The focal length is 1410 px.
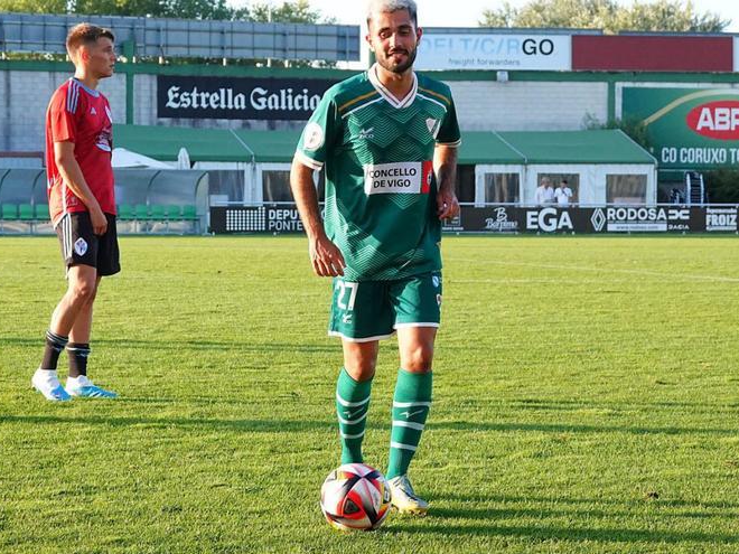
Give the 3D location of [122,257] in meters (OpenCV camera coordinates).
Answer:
(-4.06, -0.31, 23.24)

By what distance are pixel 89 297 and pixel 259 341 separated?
2849 millimetres

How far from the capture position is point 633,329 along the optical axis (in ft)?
37.7

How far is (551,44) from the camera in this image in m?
52.6

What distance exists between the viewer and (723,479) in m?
5.43

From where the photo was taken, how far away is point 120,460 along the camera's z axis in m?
5.80

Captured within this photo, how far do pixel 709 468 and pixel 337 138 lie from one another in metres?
2.02

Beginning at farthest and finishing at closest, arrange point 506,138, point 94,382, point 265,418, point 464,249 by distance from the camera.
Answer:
1. point 506,138
2. point 464,249
3. point 94,382
4. point 265,418

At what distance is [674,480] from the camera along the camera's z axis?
5.40 m

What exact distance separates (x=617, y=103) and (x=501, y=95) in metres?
4.46

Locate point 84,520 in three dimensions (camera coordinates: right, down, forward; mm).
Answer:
(-961, 823, 4769)

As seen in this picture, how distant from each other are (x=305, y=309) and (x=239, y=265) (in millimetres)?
7707

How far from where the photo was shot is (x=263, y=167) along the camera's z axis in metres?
44.3

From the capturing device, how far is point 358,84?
16.8 ft

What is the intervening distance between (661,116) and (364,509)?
163ft

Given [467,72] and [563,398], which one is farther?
[467,72]

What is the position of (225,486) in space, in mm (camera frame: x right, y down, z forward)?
(-540, 787, 5301)

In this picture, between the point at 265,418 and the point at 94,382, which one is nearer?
the point at 265,418

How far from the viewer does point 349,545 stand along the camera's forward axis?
14.8 feet

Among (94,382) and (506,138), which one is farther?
(506,138)

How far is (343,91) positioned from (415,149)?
1.18ft

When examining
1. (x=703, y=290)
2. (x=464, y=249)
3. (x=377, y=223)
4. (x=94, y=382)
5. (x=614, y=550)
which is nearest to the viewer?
(x=614, y=550)

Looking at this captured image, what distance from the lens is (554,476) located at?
548 cm
